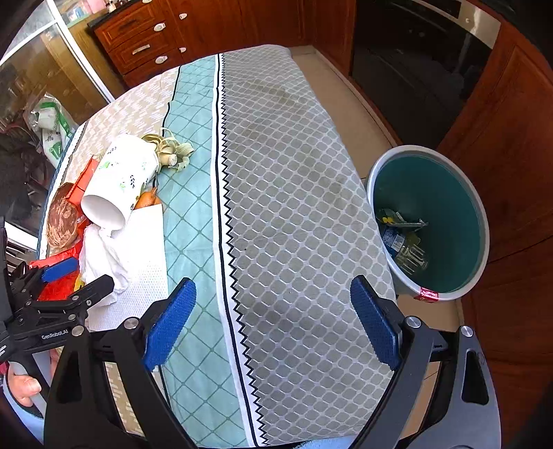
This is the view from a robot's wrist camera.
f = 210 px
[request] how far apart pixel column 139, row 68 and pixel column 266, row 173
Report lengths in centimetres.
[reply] 139.2 centimeters
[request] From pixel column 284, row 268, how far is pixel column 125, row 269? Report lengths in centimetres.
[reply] 16.6 centimeters
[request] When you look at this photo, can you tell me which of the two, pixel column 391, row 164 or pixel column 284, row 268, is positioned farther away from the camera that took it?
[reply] pixel column 391, row 164
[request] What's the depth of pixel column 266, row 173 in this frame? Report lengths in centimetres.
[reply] 20.7 centimeters
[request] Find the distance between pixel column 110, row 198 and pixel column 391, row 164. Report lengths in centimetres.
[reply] 35.1 centimeters
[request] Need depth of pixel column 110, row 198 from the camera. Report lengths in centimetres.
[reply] 14.1 centimeters
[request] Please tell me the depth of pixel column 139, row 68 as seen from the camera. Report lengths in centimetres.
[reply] 85.6 centimeters
